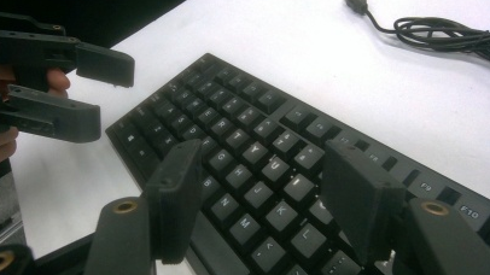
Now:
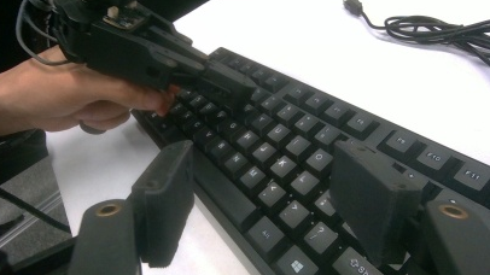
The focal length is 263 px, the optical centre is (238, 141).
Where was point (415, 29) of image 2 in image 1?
[430, 35]
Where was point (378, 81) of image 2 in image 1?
[388, 97]
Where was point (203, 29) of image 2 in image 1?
[189, 29]
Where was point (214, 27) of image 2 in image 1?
[201, 26]
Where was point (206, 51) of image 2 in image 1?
[193, 55]
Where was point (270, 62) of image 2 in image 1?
[264, 70]
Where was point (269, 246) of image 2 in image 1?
out of view
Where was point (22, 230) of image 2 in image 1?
[10, 234]
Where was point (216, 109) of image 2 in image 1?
[201, 132]
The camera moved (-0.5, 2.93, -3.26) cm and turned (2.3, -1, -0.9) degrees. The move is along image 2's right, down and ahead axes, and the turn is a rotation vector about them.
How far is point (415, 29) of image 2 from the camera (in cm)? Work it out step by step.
In image 1: (430, 35)
Lens distortion: small
Without the rotation = (430, 35) rotated by (-2.3, 1, 0.9) degrees = (436, 49)
Disparity in x = 436 - 415 = 21 px
Pixels from centre = 436 - 238 = 198 px
Depth = (focal length · move right - pixels from centre · move ahead) / disparity = (263 · (-0.5) - 198 · (-3.26)) / 21 = (-131.5 - (-645.48)) / 21 = 513.98 / 21 = 24.5 cm
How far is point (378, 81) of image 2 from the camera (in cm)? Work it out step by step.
In image 1: (388, 97)
Lens distortion: small
Without the rotation = (388, 97) rotated by (-2.3, 1, 0.9) degrees = (394, 110)
Disparity in y = 110 - 81 = 29 px
Pixels from centre = 110 - 141 = -31 px
Depth = (focal length · move down - pixels from centre · move ahead) / disparity = (263 · 2.93 - (-31) · (-3.26)) / 29 = (770.59 - 101.06) / 29 = 669.53 / 29 = 23.1 cm
